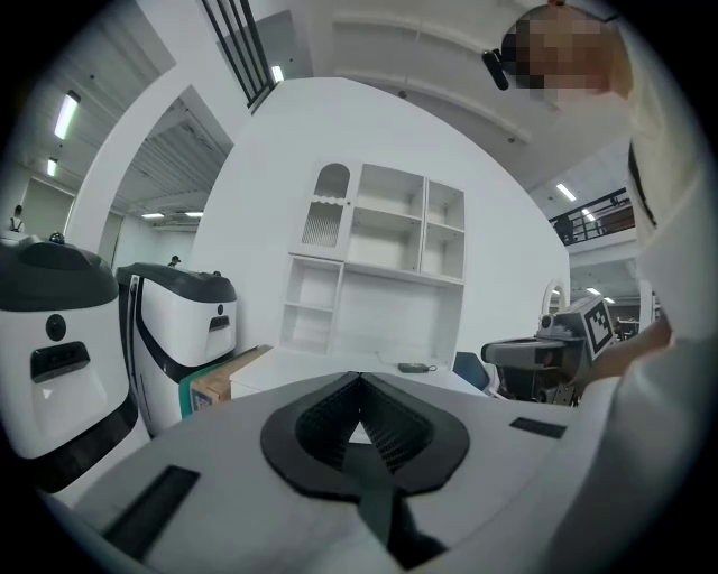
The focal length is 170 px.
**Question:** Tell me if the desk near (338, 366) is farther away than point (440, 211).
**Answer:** no

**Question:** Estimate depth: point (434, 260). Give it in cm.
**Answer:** ~115.3cm

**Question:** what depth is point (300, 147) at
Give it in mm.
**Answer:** ~1172mm

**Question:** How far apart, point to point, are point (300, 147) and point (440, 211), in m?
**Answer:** ~1.304m

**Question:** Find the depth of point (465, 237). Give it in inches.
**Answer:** ~36.4in

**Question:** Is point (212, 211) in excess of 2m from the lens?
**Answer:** no

